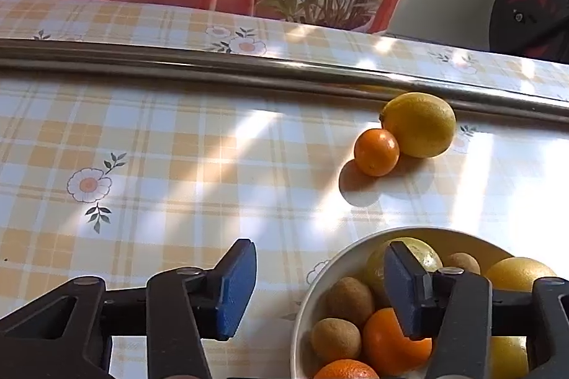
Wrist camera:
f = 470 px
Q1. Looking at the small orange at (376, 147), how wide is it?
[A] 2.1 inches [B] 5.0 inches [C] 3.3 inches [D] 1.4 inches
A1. D

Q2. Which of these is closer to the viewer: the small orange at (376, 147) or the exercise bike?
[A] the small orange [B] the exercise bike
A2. A

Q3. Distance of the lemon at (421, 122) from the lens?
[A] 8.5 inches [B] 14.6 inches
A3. B

